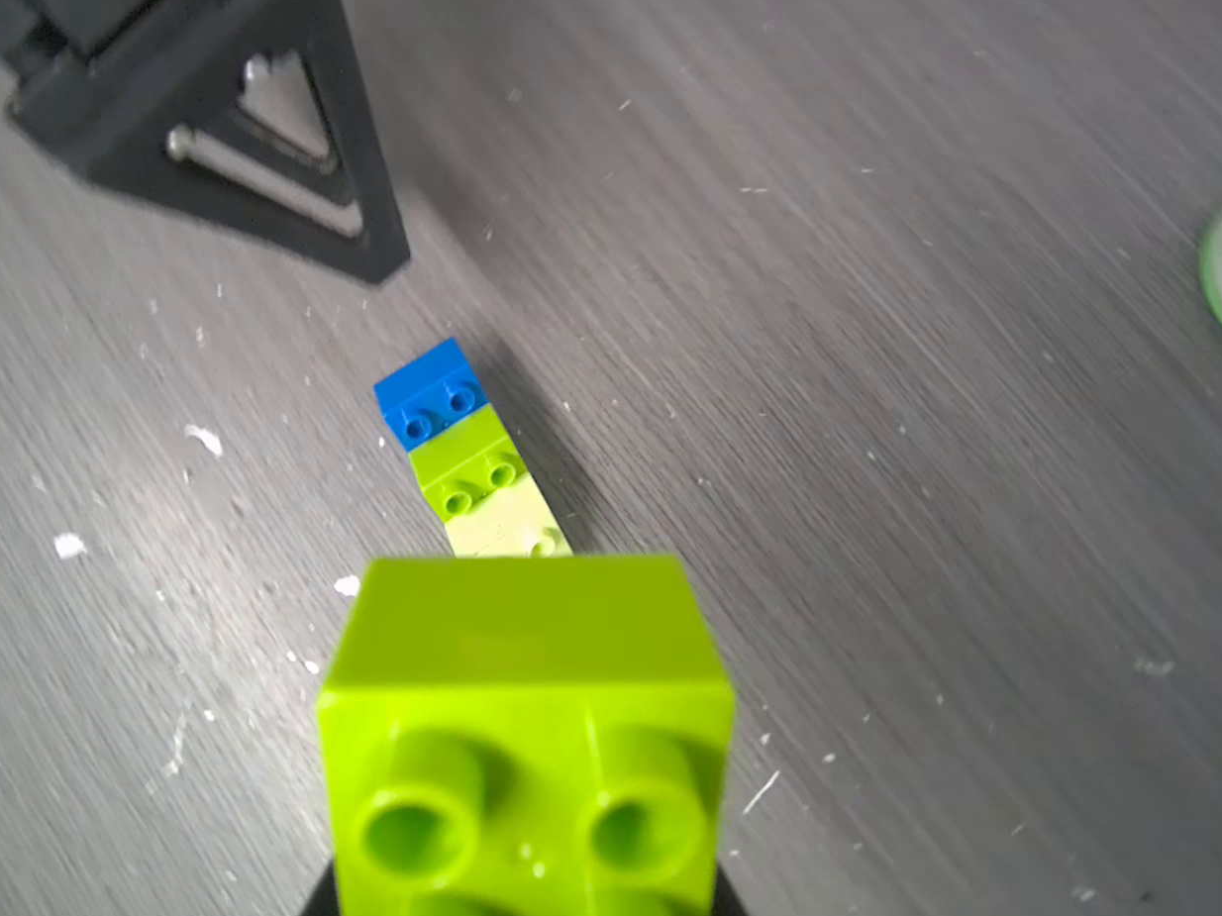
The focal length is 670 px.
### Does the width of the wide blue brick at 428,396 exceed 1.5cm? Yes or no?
yes

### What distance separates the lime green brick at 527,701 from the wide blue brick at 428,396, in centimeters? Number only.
16.2

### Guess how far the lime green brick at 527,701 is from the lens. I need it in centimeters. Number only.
5.7

